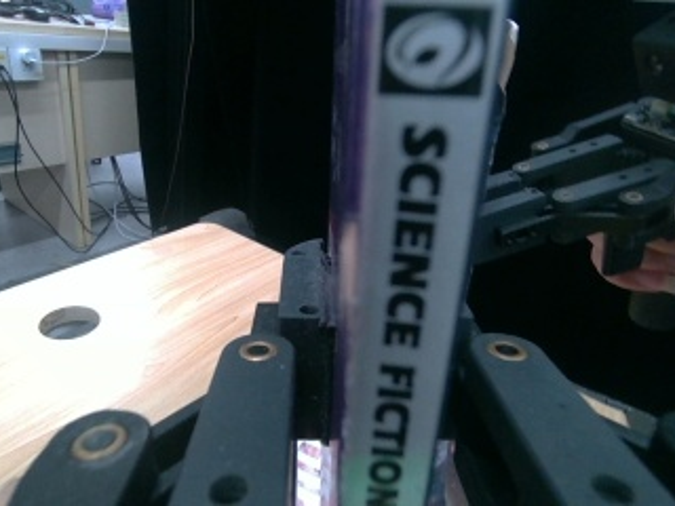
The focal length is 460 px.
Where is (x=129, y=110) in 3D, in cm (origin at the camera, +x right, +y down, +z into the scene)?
(-71.5, -49.0, 151.7)

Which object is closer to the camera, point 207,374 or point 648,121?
point 648,121

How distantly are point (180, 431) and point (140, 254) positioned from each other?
1.619 ft

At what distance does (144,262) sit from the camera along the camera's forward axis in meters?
0.497

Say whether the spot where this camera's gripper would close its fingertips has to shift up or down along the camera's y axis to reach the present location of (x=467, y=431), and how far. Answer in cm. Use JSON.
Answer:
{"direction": "down", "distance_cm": 2.1}

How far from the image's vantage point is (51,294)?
41.8 cm

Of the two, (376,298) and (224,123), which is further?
(224,123)

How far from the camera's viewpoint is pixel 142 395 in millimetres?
335

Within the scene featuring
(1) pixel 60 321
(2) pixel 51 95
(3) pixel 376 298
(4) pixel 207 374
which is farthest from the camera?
(2) pixel 51 95

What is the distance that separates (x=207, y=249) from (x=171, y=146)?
0.972m

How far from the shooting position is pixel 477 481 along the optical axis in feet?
0.220

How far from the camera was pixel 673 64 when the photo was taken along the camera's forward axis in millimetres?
190

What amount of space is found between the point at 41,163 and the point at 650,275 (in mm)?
1557

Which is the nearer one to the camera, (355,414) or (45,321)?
(355,414)

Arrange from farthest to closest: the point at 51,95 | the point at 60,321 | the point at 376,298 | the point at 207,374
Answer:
1. the point at 51,95
2. the point at 60,321
3. the point at 207,374
4. the point at 376,298

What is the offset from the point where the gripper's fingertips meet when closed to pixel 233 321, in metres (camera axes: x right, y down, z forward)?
(-0.104, 0.060, 0.321)

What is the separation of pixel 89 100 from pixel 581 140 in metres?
1.544

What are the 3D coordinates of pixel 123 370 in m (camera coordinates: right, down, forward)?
(-0.172, 0.094, 0.353)

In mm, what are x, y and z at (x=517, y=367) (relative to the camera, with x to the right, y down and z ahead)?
(26, 17, 69)

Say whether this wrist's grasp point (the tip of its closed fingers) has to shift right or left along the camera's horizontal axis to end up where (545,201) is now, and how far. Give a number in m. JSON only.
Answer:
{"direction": "right", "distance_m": 0.080}

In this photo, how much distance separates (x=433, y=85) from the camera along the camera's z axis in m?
0.047

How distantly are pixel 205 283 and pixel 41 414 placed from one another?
0.681 ft

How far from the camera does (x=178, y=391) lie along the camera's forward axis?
0.346m

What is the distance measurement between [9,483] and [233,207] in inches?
59.12

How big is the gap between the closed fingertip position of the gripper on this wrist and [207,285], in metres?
0.396

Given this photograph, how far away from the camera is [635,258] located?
20.0 cm

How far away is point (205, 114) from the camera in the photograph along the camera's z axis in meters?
1.415
